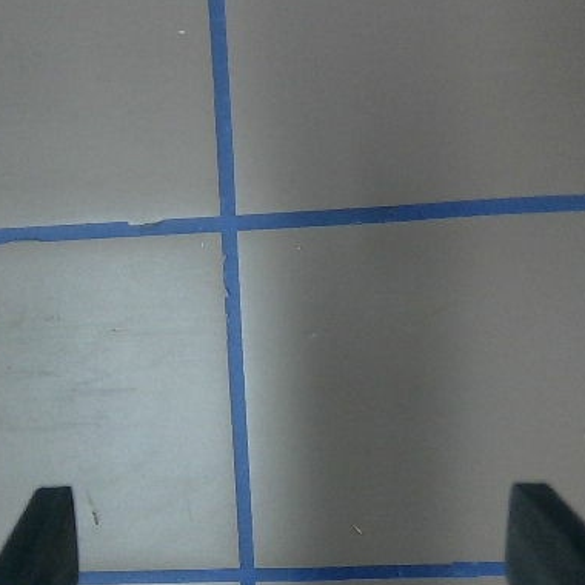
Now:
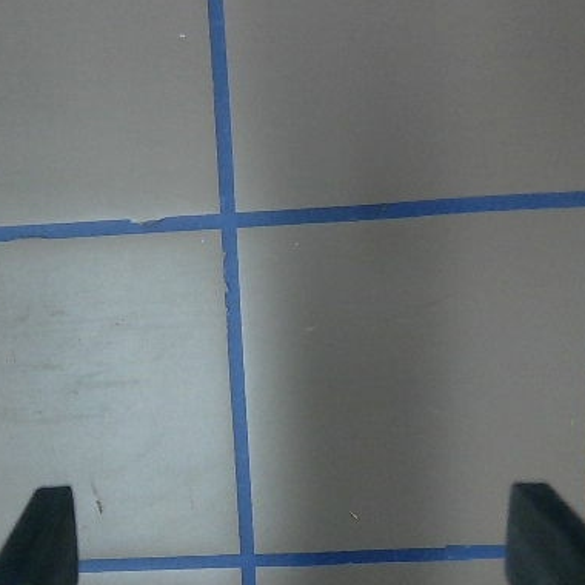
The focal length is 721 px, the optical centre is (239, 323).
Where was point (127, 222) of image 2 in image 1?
[124, 224]
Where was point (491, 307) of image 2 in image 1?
[502, 314]
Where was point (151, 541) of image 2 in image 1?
[148, 553]
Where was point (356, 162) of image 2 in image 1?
[361, 163]
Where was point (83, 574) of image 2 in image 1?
[81, 584]
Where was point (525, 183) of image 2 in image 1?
[538, 186]
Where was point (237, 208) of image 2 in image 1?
[238, 210]
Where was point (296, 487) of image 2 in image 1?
[298, 499]
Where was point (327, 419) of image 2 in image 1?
[330, 429]
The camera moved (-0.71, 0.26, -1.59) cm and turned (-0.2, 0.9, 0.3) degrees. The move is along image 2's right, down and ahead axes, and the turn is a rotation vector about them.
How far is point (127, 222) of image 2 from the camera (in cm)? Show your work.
In image 1: (124, 224)
Lens distortion: small
Without the rotation = (124, 224) rotated by (0.2, -0.9, -0.3) degrees = (112, 222)
Parallax in x = 112 - 127 = -15 px
Pixels from centre = 112 - 239 = -127 px
Depth = (focal length × move right - pixels from centre × move ahead) / parallax = (721 × (-0.71) - (-127) × (-1.59)) / (-15) = (-511.91 - 201.93) / (-15) = -713.84 / (-15) = 47.6 cm
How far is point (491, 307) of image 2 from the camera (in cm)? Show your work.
In image 1: (502, 314)
Lens distortion: small
Without the rotation = (502, 314) rotated by (0.2, -0.9, -0.3) degrees = (489, 310)
Parallax in y = 310 - 307 = 3 px, too small to triangulate
Estimated depth ≈ 46.7 cm
